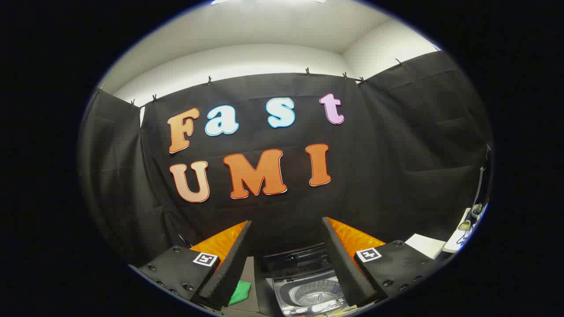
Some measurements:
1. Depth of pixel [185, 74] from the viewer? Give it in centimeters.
83.1 centimeters, roughly.
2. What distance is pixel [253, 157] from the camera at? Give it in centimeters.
Somewhere near 89.2 centimeters.
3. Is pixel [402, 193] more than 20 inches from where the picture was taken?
yes
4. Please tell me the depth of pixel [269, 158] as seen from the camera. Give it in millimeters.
Close to 903 millimeters.
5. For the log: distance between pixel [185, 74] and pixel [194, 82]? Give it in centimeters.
approx 23.5 centimeters
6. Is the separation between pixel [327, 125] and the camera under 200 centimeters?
yes
